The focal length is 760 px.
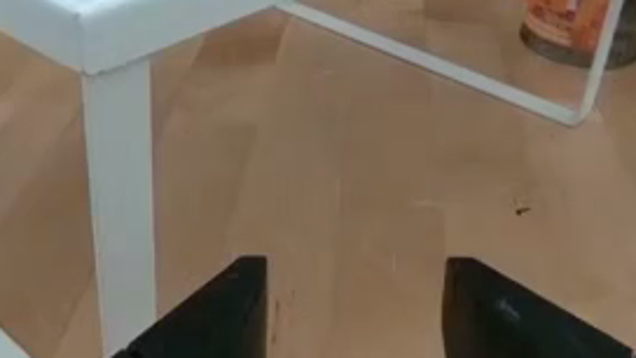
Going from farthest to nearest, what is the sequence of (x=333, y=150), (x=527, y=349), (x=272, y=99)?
1. (x=272, y=99)
2. (x=333, y=150)
3. (x=527, y=349)

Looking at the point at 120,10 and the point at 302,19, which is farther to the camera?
the point at 302,19

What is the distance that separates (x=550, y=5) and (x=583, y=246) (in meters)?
0.193

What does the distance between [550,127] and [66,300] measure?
0.889ft

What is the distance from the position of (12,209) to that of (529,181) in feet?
0.795

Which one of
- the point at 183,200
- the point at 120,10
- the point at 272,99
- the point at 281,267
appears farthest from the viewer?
the point at 272,99

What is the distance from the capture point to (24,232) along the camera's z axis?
31.4cm

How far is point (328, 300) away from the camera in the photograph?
29.7 centimetres

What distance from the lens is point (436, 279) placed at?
312 millimetres

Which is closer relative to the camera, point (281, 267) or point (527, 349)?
point (527, 349)

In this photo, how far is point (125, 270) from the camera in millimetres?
164

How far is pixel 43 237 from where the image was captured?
0.312 metres

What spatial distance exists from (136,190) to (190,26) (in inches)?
1.39

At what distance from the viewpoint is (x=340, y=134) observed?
0.397m

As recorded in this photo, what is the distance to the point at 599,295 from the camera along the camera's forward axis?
0.312 m

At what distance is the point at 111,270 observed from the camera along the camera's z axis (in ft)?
0.529

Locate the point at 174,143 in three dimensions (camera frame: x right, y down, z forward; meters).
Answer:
(-0.073, -0.018, 0.378)

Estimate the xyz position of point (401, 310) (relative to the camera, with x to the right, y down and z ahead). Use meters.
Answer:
(0.032, 0.050, 0.296)

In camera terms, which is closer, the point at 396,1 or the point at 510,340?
the point at 510,340

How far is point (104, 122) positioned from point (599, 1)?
0.384 meters

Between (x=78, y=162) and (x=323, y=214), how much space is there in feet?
0.399

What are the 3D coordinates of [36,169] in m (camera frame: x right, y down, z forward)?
(-0.133, -0.004, 0.351)

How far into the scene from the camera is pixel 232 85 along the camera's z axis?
0.431 metres
